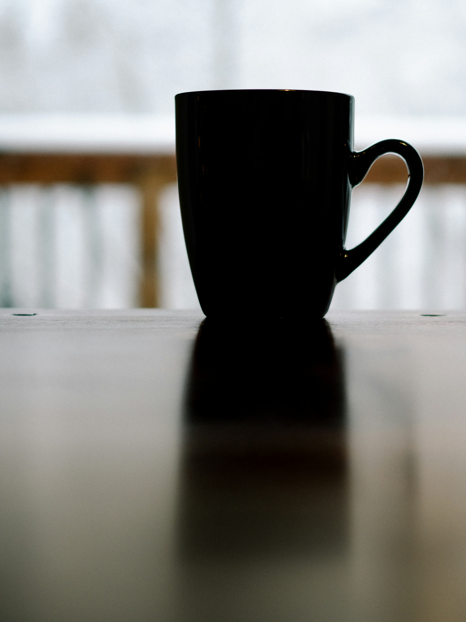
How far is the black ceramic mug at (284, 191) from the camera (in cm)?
40.6
